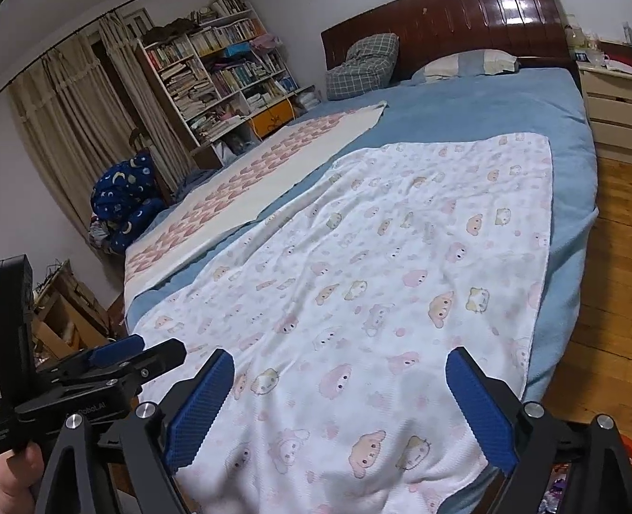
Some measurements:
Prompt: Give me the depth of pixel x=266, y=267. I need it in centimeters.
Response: Looks like 47.6 centimeters.

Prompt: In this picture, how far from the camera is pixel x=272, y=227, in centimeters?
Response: Approximately 57.0 centimeters.

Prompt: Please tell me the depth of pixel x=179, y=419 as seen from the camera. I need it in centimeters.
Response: Roughly 6.8 centimeters.

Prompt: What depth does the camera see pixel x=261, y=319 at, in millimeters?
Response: Around 350 millimeters.

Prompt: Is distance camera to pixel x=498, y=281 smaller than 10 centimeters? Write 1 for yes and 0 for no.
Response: 0

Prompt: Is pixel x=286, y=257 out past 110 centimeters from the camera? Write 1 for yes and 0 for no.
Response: 0

